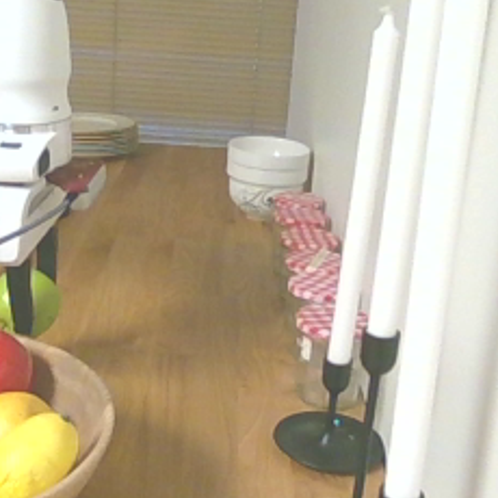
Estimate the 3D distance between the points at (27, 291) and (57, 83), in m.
0.211
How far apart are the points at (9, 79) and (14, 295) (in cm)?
22.0
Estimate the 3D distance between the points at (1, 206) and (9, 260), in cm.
5.3
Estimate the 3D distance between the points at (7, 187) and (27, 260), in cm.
9.3
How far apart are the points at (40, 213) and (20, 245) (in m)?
0.064
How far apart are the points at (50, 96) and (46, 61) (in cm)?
3.4
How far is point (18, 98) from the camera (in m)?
0.799
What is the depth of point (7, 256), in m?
0.791
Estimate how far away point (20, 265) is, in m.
0.843
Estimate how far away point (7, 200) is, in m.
0.780
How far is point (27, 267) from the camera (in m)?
0.849
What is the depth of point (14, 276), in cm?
85.2
